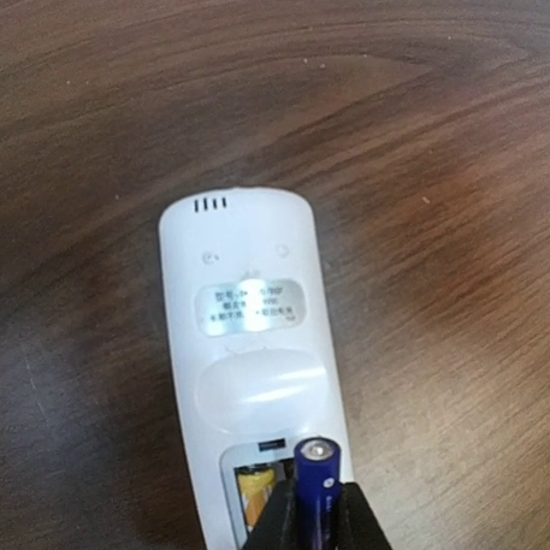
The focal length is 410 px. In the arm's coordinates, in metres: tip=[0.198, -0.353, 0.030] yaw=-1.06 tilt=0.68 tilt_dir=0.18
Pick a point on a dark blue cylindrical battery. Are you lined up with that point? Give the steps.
Dark blue cylindrical battery: at (318, 454)
Going straight down, the gripper lands at: (317, 499)
Offset right in the image ~ -0.004 m
Offset up in the image ~ 0.015 m
Image right, in the arm's axes = (cos(yaw), sin(yaw)) = (cos(-1.06), sin(-1.06)) = (0.489, -0.872)
Image up, in the arm's axes = (-sin(yaw), cos(yaw)) = (0.872, 0.489)
Move = offset right * image right + offset up * image up = -0.004 * (0.489, -0.872) + 0.015 * (0.872, 0.489) = (0.011, 0.011) m
Goal = tip + move = (0.198, -0.353) + (0.011, 0.011) = (0.209, -0.342) m
Distance to move = sqrt(0.011**2 + 0.011**2) = 0.016 m
Lined up (within 0.02 m)? 0.016 < 0.02, so yes
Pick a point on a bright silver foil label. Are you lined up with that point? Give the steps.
Bright silver foil label: at (253, 306)
Going straight down, the gripper lands at: (317, 499)
Offset right in the image ~ -0.017 m
Offset up in the image ~ 0.048 m
Image right, in the arm's axes = (cos(yaw), sin(yaw)) = (cos(-1.06), sin(-1.06)) = (0.489, -0.872)
Image up, in the arm's axes = (-sin(yaw), cos(yaw)) = (0.872, 0.489)
Move = offset right * image right + offset up * image up = -0.017 * (0.489, -0.872) + 0.048 * (0.872, 0.489) = (0.034, 0.038) m
Goal = tip + move = (0.198, -0.353) + (0.034, 0.038) = (0.232, -0.315) m
Distance to move = sqrt(0.034**2 + 0.038**2) = 0.051 m
Lined up (within 0.02 m)? 0.051 >= 0.02, so no
